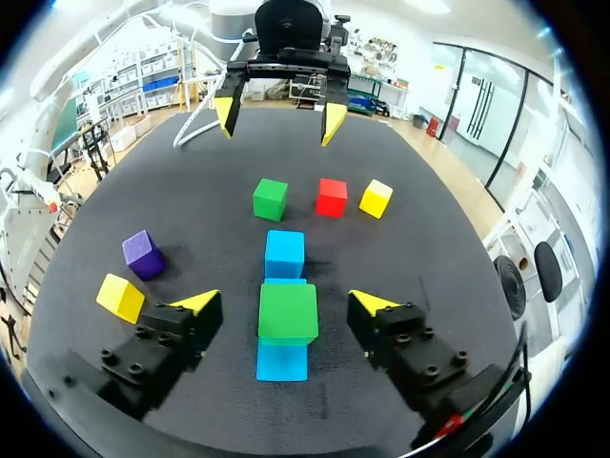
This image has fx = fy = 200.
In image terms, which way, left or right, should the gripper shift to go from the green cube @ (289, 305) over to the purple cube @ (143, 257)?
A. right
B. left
B.
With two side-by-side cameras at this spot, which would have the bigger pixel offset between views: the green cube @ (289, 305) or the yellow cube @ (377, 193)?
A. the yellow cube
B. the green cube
B.
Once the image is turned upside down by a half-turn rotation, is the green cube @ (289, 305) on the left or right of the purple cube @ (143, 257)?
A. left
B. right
A.
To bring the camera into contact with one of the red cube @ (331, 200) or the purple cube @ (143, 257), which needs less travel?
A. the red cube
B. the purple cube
B.
